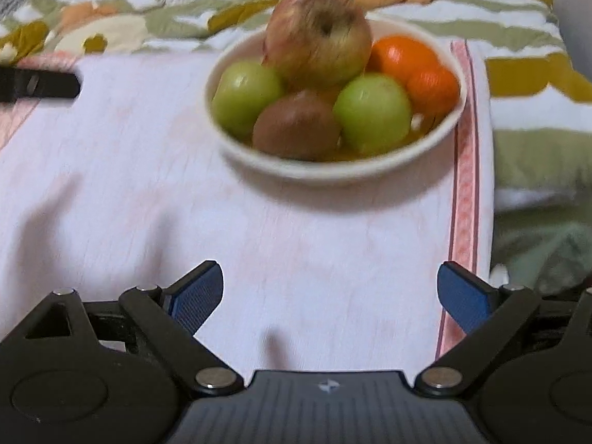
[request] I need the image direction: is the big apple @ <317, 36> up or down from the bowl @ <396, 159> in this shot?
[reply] up
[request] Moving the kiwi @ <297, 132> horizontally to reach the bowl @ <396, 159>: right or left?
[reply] right
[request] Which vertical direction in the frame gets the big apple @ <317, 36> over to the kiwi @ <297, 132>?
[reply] down
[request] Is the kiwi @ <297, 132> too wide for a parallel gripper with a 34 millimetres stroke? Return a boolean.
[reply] true
